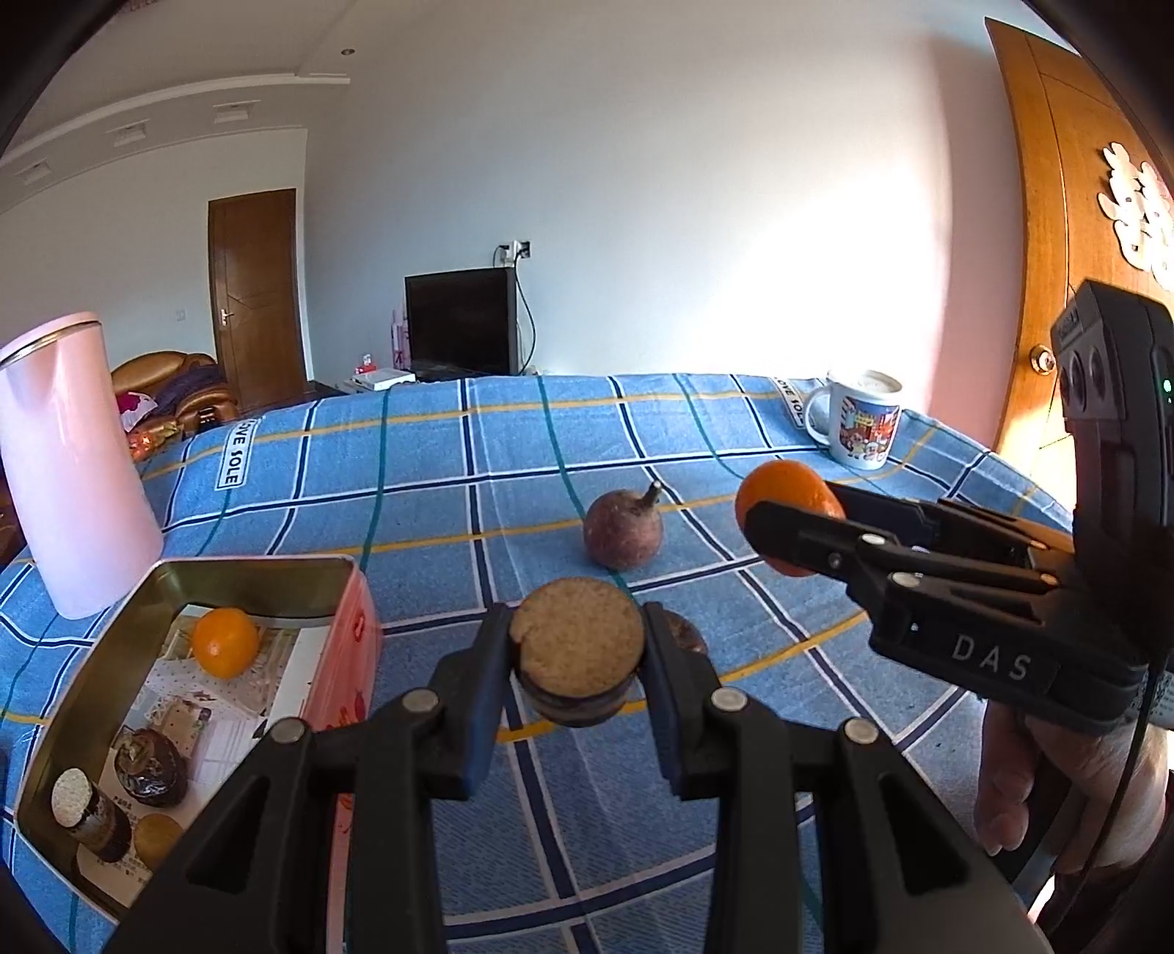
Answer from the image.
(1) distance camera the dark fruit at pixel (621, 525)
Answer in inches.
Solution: 10.0
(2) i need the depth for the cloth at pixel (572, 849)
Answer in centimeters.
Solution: 12.3
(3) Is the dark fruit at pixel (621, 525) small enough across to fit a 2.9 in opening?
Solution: Yes
